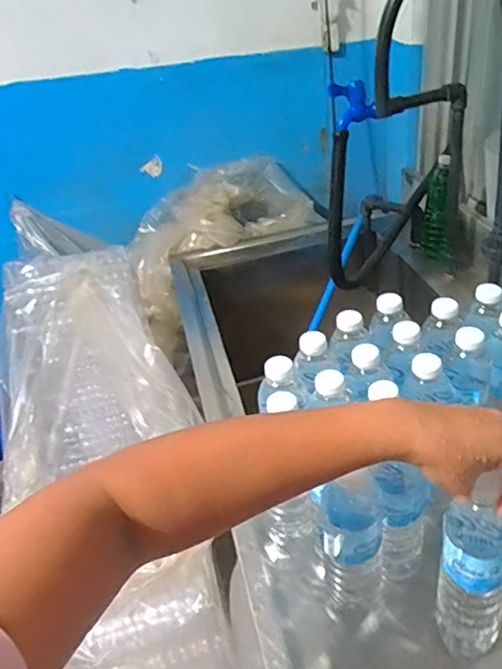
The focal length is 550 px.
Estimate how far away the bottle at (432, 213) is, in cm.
112.0
